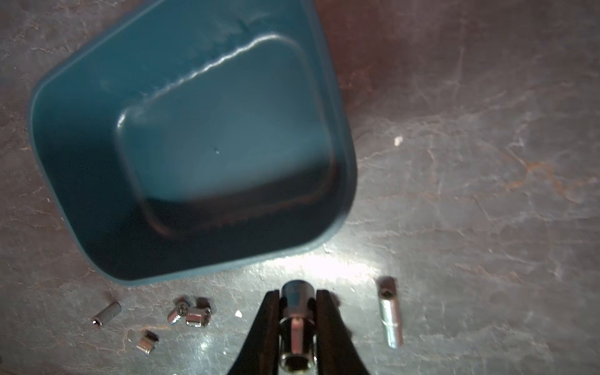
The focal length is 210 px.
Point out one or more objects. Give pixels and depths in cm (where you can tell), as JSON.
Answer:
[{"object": "storage box", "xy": [344, 182]}, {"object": "table", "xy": [470, 194], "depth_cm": 16.6}]

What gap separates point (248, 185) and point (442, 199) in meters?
0.169

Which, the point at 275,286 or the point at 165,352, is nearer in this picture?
the point at 275,286

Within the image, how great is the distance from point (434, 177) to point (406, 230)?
0.158 ft

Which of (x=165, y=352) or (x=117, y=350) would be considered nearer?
(x=165, y=352)

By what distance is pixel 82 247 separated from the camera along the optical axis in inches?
7.23

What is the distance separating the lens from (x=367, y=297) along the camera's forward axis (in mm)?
206

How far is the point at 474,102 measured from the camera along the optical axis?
15.3cm

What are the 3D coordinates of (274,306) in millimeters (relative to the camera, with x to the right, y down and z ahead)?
(-8, 45, 82)

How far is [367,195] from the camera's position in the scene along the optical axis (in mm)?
185

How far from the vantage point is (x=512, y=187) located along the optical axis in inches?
6.26

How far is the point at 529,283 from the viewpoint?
0.170 metres

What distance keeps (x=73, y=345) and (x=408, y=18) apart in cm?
59.6

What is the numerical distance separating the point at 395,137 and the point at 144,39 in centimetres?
19.3

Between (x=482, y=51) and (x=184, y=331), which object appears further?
(x=184, y=331)

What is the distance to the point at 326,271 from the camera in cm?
21.0

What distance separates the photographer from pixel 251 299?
23.8 cm

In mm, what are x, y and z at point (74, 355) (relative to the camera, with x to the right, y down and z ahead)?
(-364, 264, 345)
